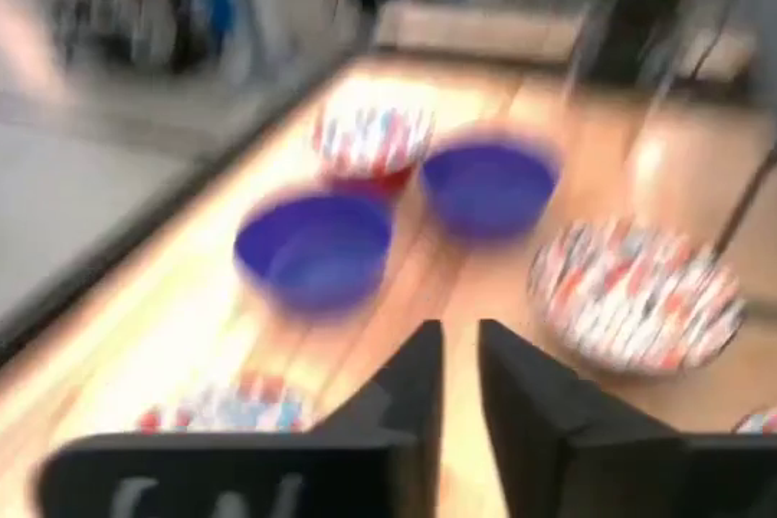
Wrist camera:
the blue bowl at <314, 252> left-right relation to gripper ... left
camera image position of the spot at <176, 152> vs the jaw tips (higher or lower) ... higher
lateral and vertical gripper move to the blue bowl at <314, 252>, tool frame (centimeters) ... 10.0 to the left; 6.8 down
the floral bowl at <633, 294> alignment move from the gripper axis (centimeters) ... 13.9 to the right; 7.6 down
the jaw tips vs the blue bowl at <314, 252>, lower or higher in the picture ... lower
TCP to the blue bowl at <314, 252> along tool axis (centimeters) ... 27.2
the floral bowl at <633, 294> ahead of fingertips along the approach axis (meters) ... 0.204
